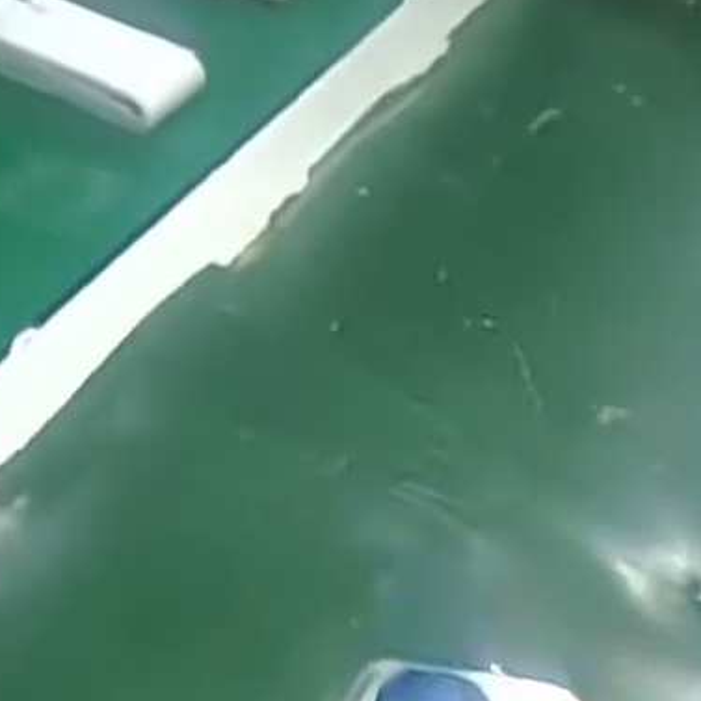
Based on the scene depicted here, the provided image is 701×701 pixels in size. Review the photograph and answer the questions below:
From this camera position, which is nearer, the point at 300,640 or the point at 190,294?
the point at 300,640

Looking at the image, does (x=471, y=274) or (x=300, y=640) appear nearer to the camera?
(x=300, y=640)

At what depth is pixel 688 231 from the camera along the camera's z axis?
1.884 feet

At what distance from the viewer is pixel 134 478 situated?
0.485 metres

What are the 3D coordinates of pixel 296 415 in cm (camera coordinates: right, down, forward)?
(-1.8, 2.1, 50.3)

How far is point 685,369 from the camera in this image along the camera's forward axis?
1.695ft

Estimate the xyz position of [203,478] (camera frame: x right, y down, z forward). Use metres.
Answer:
(-0.046, 0.040, 0.484)

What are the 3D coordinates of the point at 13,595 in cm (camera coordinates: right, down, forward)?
(-9.9, 7.1, 45.4)

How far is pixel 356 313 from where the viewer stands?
1.765 ft

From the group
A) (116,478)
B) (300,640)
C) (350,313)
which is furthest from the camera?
(350,313)

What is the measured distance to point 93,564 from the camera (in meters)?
0.460

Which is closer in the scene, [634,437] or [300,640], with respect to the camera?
[300,640]

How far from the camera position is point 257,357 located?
1.704ft

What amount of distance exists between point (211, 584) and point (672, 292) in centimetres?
20.8

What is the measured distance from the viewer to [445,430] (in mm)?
493

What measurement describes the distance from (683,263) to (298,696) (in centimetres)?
23.2

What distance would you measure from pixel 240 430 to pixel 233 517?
3.8 cm

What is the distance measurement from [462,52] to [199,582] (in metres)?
0.298

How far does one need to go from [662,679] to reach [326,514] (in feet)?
0.374

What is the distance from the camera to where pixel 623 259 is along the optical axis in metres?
0.561

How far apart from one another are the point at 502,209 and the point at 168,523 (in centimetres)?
19.6

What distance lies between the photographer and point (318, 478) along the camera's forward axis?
0.483 meters

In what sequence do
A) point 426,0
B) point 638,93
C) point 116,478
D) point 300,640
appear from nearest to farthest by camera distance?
point 300,640 → point 116,478 → point 638,93 → point 426,0
